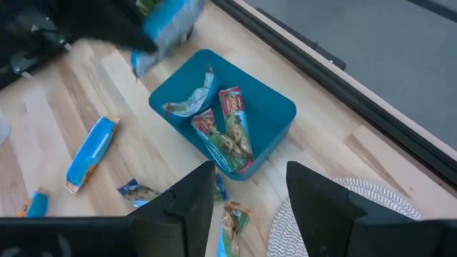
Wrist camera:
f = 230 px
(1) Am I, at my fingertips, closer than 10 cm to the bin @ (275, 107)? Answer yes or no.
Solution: no
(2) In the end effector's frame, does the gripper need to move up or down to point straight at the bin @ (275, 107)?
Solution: down
